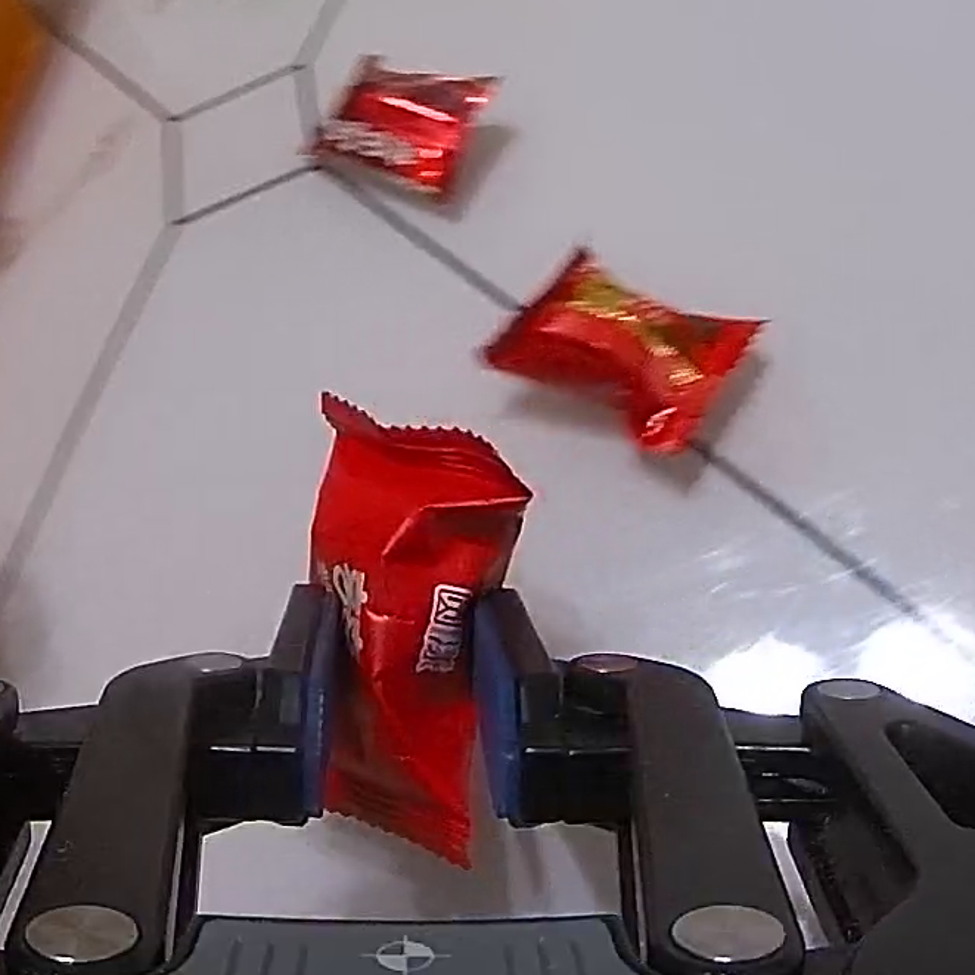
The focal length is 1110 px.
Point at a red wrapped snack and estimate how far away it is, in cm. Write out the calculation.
Pixel: (407, 571)
Endpoints: (364, 823), (430, 427)
Apparent span = sqrt((430 - 364)^2 + (823 - 427)^2) = 401 px
True span: about 5.4 cm
Distance = focal length * true span / apparent span = 1110 * 5.4 / 401 = 14.9 cm
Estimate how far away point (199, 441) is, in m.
0.261
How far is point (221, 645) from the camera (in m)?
0.229
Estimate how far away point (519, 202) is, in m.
0.262
